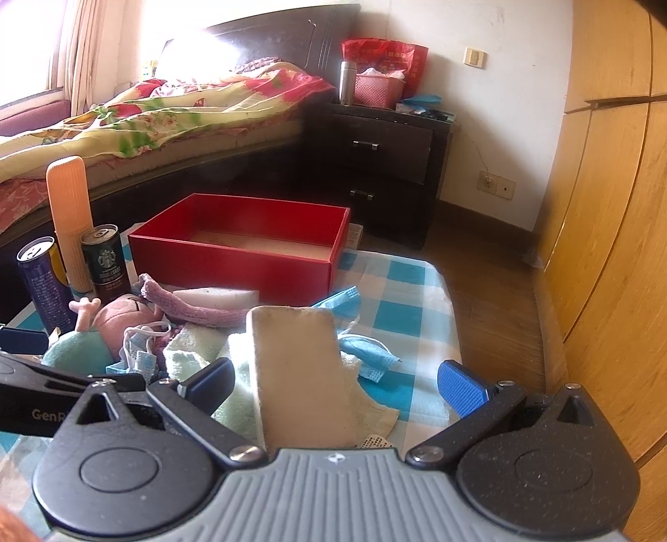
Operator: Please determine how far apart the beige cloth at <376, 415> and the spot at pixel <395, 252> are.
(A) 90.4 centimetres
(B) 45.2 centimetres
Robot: A
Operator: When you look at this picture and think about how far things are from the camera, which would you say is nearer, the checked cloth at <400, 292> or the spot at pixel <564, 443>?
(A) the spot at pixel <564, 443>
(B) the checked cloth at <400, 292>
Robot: A
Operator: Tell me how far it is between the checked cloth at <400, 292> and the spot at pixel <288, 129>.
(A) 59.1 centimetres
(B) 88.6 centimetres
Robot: B
